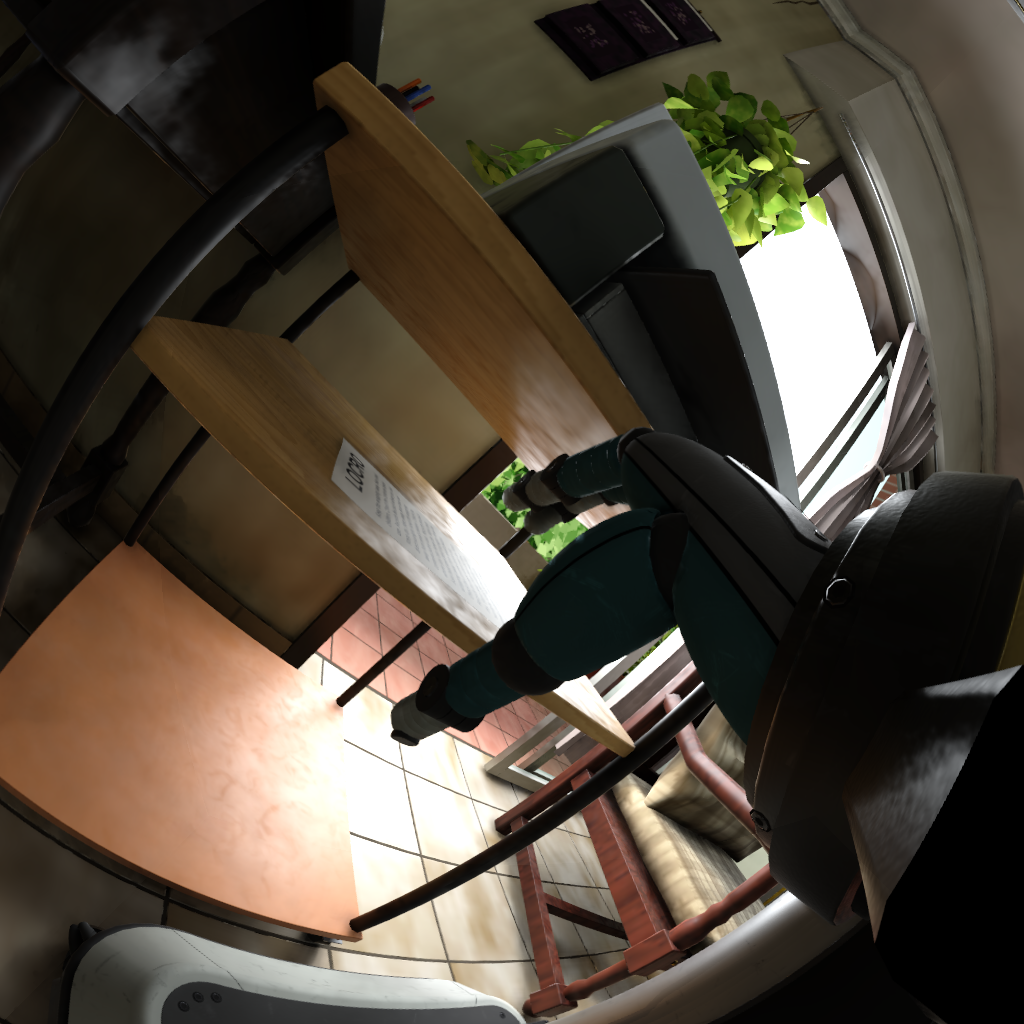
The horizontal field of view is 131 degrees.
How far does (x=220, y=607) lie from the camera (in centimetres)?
77.7

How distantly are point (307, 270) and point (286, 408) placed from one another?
533 millimetres

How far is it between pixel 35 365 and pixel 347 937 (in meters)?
1.11

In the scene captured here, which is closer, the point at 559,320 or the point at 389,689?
the point at 559,320

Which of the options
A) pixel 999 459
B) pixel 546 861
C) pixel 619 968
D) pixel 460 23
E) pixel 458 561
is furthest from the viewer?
pixel 999 459

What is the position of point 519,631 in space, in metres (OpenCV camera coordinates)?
(0.002, 0.024, 0.089)

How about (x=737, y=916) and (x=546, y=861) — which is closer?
(x=737, y=916)

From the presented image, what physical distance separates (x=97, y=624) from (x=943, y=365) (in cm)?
253.0

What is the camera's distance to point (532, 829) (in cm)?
36.6

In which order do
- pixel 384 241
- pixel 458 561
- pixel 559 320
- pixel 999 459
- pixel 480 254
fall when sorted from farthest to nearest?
pixel 999 459, pixel 458 561, pixel 384 241, pixel 559 320, pixel 480 254

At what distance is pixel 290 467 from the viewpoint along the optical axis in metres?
0.21

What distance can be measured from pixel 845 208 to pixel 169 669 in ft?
6.87

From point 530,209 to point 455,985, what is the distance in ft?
2.25

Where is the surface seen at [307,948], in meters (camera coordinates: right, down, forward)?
(-0.279, 0.596, 0.358)

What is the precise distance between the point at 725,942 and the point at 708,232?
1.658ft

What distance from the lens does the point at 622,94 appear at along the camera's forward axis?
2.171 feet

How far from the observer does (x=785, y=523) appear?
0.06m

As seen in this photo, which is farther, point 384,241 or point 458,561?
point 458,561

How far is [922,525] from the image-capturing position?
0.03 metres

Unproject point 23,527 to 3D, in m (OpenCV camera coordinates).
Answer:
(-0.283, 0.009, 0.149)

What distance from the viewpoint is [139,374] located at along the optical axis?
1.950 feet

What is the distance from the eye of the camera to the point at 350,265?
20.70 inches

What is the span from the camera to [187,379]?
0.17 m
